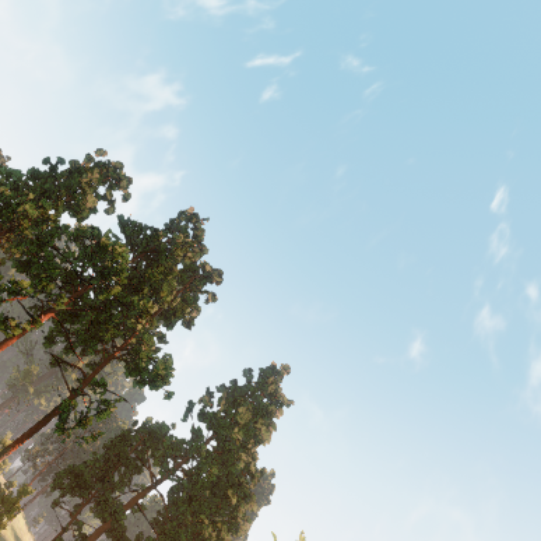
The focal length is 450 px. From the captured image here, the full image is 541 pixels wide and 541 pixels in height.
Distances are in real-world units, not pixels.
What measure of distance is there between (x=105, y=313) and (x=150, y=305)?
418 cm

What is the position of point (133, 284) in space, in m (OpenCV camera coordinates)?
(-13.85, 1.13, 44.05)

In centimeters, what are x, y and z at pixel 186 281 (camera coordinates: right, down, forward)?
(-1004, 96, 5211)

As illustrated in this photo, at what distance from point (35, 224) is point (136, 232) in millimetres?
11427

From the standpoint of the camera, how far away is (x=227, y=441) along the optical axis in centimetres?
5882

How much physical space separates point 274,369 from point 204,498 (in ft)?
63.9

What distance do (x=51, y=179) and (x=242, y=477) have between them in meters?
38.5

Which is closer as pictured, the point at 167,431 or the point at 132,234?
the point at 132,234

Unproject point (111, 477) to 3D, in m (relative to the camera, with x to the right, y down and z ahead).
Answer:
(-18.23, 22.65, 52.52)

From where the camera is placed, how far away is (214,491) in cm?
5260

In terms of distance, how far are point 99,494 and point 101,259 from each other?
3120 centimetres

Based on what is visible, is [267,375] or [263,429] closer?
[263,429]

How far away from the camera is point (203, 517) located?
48406 millimetres

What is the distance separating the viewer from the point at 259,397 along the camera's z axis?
63.8 m

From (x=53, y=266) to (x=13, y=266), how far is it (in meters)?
4.53

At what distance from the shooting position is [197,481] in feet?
177

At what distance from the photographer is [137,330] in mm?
42650

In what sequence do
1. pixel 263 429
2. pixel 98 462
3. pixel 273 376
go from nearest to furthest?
pixel 98 462 → pixel 263 429 → pixel 273 376

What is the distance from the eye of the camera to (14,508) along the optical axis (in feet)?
180

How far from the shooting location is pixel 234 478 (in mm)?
55032

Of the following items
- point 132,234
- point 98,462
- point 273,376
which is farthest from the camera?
point 273,376

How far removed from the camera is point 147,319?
45.7 m
